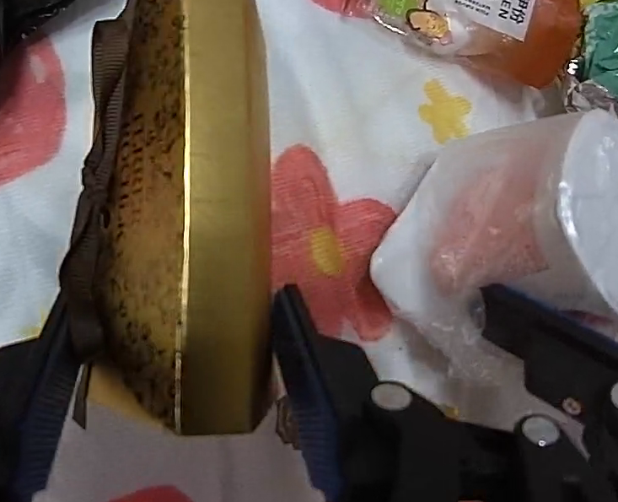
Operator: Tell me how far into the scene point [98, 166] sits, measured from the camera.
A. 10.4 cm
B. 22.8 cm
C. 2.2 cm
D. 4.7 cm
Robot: A. 10.4 cm
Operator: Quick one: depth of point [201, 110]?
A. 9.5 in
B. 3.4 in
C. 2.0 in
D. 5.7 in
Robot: B. 3.4 in
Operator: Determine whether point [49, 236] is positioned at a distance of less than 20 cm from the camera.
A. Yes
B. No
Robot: A. Yes
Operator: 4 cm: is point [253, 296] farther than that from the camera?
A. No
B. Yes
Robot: B. Yes
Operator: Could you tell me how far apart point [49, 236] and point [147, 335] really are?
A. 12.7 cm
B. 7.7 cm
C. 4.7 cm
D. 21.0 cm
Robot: B. 7.7 cm
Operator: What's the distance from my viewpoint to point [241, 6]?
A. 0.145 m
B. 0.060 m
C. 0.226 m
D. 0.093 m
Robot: D. 0.093 m
